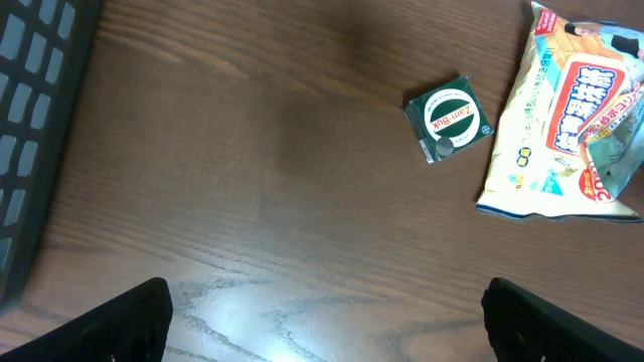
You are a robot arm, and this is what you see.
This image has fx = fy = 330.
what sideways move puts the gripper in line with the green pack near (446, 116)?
right by 11.4 cm
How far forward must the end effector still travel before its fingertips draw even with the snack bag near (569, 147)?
20.9 cm
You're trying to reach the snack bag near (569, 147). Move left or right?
right
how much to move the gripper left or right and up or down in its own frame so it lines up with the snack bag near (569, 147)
right by 22.4 cm, down by 2.9 cm
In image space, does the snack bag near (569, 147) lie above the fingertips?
yes
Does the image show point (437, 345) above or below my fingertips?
below
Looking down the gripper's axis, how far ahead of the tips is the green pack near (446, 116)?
23.0 cm
